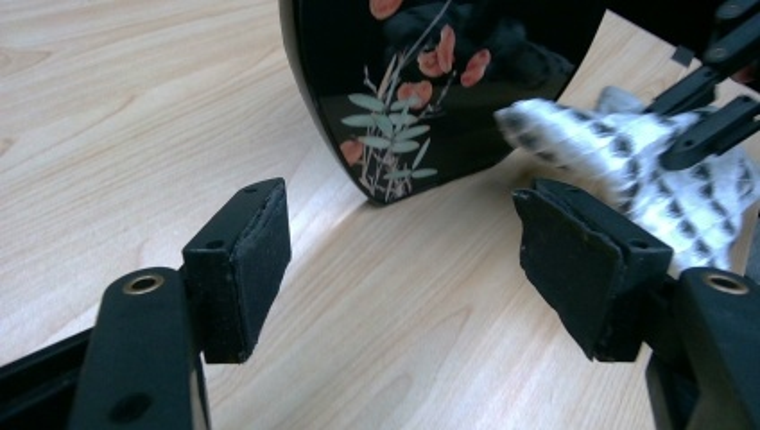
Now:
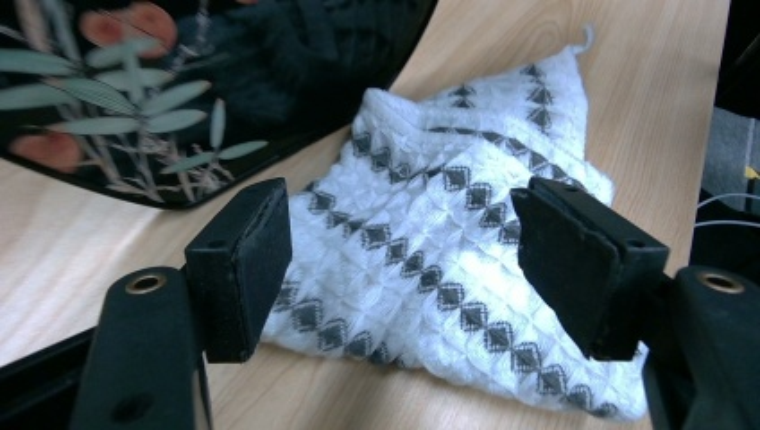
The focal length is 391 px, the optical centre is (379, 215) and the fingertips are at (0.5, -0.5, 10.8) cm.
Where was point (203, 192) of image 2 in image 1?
[393, 196]
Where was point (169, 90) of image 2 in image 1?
[411, 128]
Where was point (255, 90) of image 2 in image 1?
[444, 140]
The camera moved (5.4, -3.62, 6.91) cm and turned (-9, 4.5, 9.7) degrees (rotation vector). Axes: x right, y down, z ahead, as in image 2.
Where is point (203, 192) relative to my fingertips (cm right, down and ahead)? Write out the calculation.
In image 1: (393, 196)
Lens distortion: small
Corrected for the turn = (393, 196) rotated by (9, -4.5, -9.7) degrees = (354, 134)
Disparity in x = 354 - 203 = 151 px
Pixels from centre = 354 - 379 = -25 px
Depth = (focal length * move right - pixels from centre * move ahead) / disparity = (391 * 5.4 - (-25) * 6.91) / 151 = (2111.4 - (-172.75)) / 151 = 2284.15 / 151 = 15.1 cm
Right of the camera = (x - centre x) * depth / focal length = (203 - 379) * 15.1 / 391 = -6.8 cm
Down from the camera = (y - centre y) * depth / focal length = (192 - 215) * 15.1 / 391 = -0.9 cm
From the fingertips = (right, down, depth) - fingertips = (-6.8, -0.9, 15.1) - (0.5, -0.5, 10.8) = (-7.3, -0.4, 4.3) cm
If I closed now, would that point be between the fingertips? no
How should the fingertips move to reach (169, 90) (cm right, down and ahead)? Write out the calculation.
In image 1: (411, 128)
Lens distortion: small
Corrected for the turn = (411, 128) rotated by (9, -4.5, -9.7) degrees = (360, 59)
Disparity in x = 360 - 169 = 191 px
Pixels from centre = 360 - 379 = -19 px
Depth = (focal length * move right - pixels from centre * move ahead) / disparity = (391 * 5.4 - (-19) * 6.91) / 191 = (2111.4 - (-131.29)) / 191 = 2242.69 / 191 = 11.7 cm
Right of the camera = (x - centre x) * depth / focal length = (169 - 379) * 11.7 / 391 = -6.3 cm
Down from the camera = (y - centre y) * depth / focal length = (90 - 215) * 11.7 / 391 = -3.7 cm
From the fingertips = (right, down, depth) - fingertips = (-6.3, -3.7, 11.7) - (0.5, -0.5, 10.8) = (-6.8, -3.2, 0.9) cm
If I closed now, would that point be between the fingertips? no
